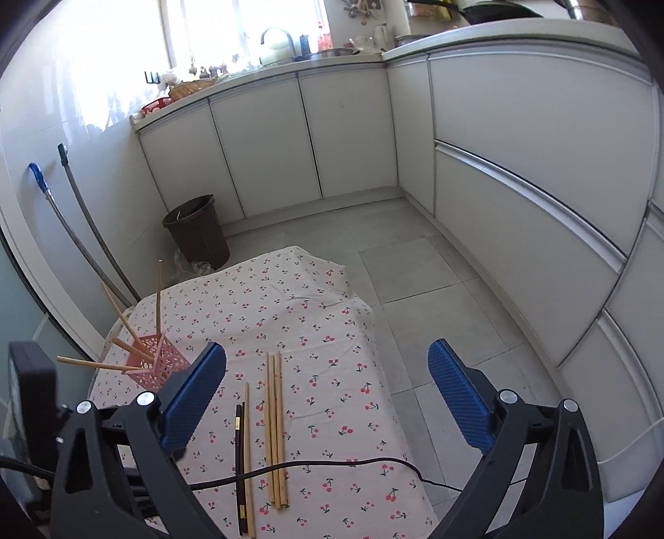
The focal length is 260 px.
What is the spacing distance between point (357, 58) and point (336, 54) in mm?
195

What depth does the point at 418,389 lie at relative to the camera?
55.1 centimetres

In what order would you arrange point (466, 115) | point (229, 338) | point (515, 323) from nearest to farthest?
point (229, 338) < point (466, 115) < point (515, 323)

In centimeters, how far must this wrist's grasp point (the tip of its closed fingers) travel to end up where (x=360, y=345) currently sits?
27.2

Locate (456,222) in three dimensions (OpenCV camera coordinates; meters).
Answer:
(0.448, -0.180, 0.797)

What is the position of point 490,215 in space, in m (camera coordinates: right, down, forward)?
(0.454, -0.163, 0.594)

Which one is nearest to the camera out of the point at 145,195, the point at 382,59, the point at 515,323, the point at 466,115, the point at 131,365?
the point at 131,365

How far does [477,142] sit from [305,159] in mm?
791

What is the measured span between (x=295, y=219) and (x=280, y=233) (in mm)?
134

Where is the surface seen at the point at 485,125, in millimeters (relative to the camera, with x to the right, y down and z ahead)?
(404, -381, 480)

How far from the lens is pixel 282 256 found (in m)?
0.593

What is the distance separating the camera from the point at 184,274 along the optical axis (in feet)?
3.333

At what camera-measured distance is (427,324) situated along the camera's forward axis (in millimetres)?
694

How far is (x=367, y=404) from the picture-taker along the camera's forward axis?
0.305 meters

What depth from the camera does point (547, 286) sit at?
42.1 cm

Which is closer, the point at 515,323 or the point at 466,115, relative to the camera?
the point at 466,115

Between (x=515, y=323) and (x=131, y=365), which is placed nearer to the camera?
(x=131, y=365)

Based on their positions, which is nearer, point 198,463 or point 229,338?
point 198,463

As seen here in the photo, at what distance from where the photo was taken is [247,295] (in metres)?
0.509

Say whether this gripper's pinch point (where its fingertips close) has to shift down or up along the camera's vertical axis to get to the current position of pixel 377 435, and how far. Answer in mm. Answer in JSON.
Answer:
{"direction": "down", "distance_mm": 164}

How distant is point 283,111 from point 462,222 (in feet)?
2.845

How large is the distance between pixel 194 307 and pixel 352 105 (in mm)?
1043

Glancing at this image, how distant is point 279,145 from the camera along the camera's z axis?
1.052m

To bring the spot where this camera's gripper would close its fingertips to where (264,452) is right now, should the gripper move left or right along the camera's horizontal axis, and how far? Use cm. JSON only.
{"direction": "left", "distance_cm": 8.4}

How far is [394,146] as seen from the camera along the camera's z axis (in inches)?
44.14

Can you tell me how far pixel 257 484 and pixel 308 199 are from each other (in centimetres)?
120.9

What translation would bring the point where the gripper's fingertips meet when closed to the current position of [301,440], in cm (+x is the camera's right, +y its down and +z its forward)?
(-3.5, 17.9, 15.0)
